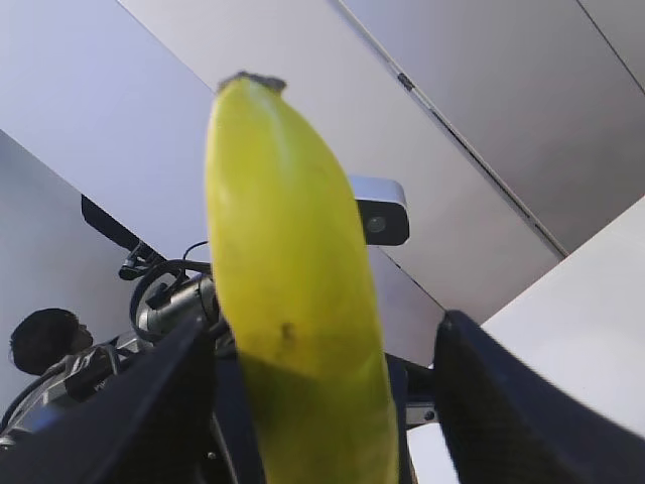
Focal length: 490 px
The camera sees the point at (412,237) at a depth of 124.1 centimetres.
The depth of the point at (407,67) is 110.5 centimetres.
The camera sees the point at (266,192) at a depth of 9.8 centimetres.
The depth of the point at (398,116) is 113.3 centimetres.
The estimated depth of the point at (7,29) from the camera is 101.8 centimetres.
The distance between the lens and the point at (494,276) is 130.5 centimetres.
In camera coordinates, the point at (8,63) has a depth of 103.6 centimetres.
